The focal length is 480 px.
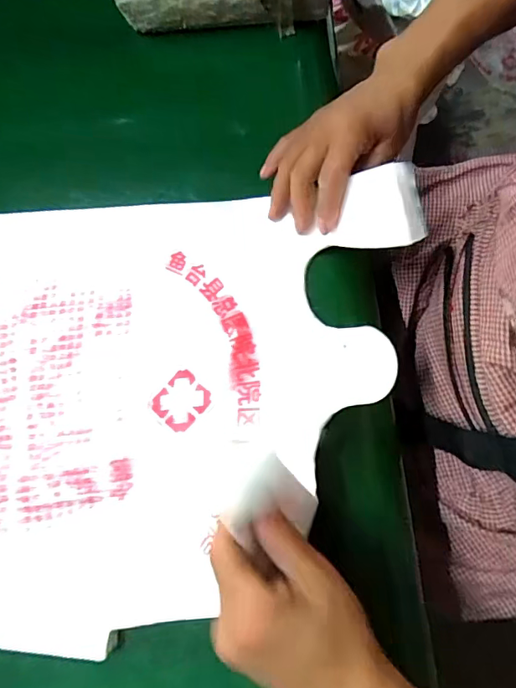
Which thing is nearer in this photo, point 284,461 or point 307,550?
point 307,550

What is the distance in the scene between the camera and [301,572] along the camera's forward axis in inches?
10.81

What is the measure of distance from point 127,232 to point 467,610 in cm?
45.5

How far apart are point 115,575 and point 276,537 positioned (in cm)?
13.8

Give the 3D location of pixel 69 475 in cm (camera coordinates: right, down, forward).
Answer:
(-13.0, 8.8, 37.9)

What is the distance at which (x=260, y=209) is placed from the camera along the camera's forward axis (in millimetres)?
387

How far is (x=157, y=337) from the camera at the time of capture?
38.5 centimetres

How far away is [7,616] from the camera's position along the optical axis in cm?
36.8

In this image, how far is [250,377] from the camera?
36.9 cm

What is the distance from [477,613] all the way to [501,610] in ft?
0.073

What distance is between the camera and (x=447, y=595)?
46.1 cm

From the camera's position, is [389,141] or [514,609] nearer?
[389,141]

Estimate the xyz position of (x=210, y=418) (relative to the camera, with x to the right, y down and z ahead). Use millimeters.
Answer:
(-32, 50, 365)

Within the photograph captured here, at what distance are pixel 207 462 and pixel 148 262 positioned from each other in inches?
6.25

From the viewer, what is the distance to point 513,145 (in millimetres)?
1050

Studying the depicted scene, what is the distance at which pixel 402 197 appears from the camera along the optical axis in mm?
295

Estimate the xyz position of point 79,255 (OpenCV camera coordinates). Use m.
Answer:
(-0.139, -0.073, 0.393)

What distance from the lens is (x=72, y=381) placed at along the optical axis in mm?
387

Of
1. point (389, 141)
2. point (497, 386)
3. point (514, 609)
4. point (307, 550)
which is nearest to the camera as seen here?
point (307, 550)

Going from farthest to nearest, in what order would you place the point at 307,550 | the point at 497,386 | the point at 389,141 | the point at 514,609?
the point at 514,609, the point at 497,386, the point at 389,141, the point at 307,550

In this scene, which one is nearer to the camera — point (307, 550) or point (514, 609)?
point (307, 550)

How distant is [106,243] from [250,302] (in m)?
0.125

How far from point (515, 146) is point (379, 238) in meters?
1.004
